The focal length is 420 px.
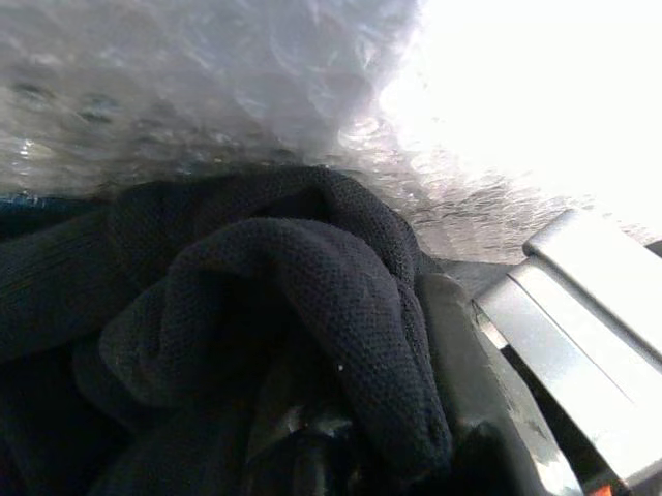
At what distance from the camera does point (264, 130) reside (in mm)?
75

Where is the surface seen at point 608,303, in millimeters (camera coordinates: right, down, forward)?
(45, 9, 69)

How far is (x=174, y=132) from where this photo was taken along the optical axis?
7.4 centimetres

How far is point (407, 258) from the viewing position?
0.070m

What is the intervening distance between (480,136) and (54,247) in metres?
0.086

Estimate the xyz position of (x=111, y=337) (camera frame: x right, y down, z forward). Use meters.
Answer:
(-0.040, 0.016, 0.075)

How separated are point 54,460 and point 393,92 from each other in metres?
0.111

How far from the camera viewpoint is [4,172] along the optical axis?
3.18 inches

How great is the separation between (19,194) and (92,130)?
32 mm

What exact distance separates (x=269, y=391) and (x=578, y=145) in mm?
80

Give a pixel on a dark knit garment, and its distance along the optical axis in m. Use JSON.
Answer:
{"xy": [310, 300], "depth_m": 0.055}

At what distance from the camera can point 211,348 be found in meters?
0.069

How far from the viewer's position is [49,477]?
0.322ft

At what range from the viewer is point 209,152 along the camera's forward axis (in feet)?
0.263

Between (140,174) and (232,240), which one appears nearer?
(232,240)

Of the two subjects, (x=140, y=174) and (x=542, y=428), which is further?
(x=140, y=174)

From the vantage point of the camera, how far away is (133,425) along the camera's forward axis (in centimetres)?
9.0
